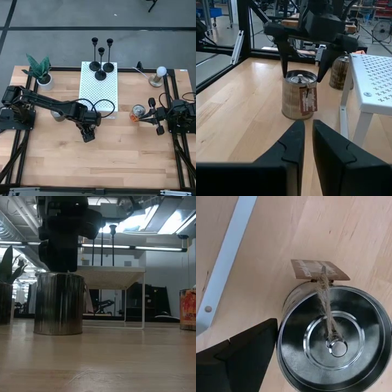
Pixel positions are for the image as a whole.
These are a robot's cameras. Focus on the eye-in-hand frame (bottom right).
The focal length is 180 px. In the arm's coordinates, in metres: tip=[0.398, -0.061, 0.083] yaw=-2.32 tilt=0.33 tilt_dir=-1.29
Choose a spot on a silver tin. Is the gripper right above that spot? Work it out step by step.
Silver tin: pixel (332, 340)
Going straight down, the gripper lands at: (332, 325)
Offset right in the picture ≈ -0.001 m
Offset up in the picture ≈ -0.009 m
Picture right, in the arm's axes = (cos(yaw), sin(yaw)) = (cos(-2.32), sin(-2.32)) = (-0.681, -0.732)
Picture up, in the arm's axes = (-sin(yaw), cos(yaw)) = (0.732, -0.681)
Move = offset right · picture right + offset up · picture up = -0.001 · (-0.681, -0.732) + (-0.009) · (0.732, -0.681) = (-0.006, 0.007) m
Goal = tip + move = (0.398, -0.061) + (-0.006, 0.007) = (0.392, -0.054) m
Length of the move = √((-0.006)² + 0.007²) = 0.009 m
Lined up (within 0.02 m)? 0.009 < 0.02, so yes
